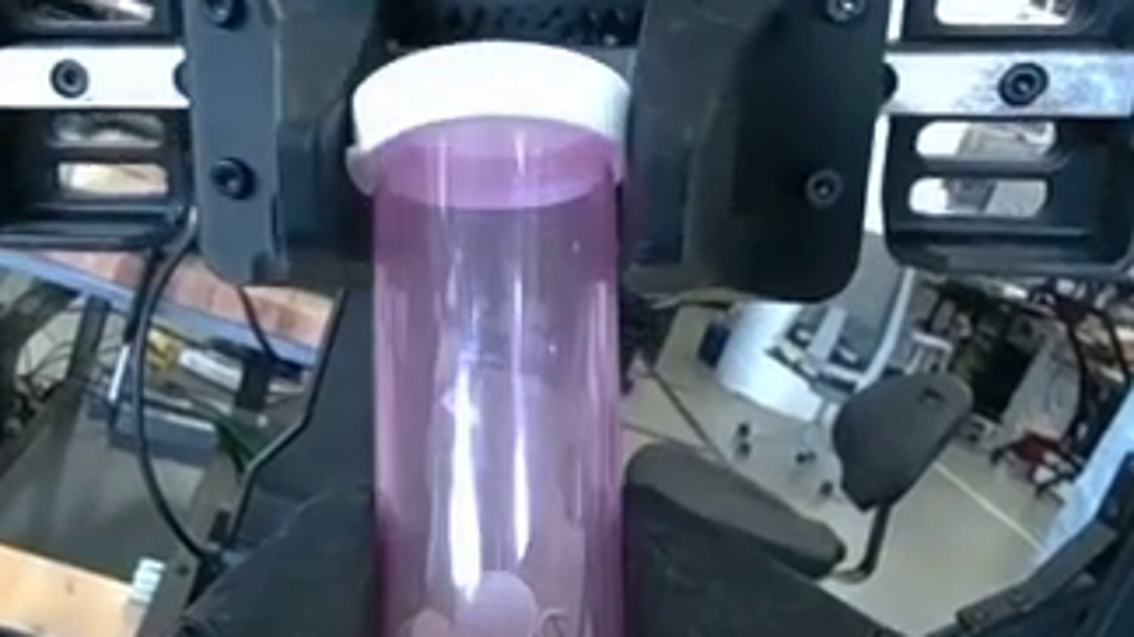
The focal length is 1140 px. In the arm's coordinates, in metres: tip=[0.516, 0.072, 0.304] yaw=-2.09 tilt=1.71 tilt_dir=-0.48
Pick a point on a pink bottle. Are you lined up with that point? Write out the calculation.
Pink bottle: pixel (495, 442)
Spot straight below the gripper: (511, 539)
Error right in the picture ~ -0.006 m
Error up in the picture ~ -0.009 m, after correcting for the viewing angle (in raw pixels, the point is above the landing spot)
Picture right, in the arm's axes = (cos(yaw), sin(yaw)) = (cos(-2.09), sin(-2.09)) = (-0.496, -0.868)
Picture up, in the arm's axes = (-sin(yaw), cos(yaw)) = (0.868, -0.496)
Move = error right * picture right + error up * picture up = -0.006 * (-0.496, -0.868) + (-0.009) * (0.868, -0.496) = (-0.005, 0.010) m
New position = tip + move = (0.516, 0.072) + (-0.005, 0.010) = (0.511, 0.082) m
Distance to move = sqrt((-0.005)**2 + 0.010**2) = 0.011 m
Lined up (within 0.02 m)? 0.011 < 0.02, so yes
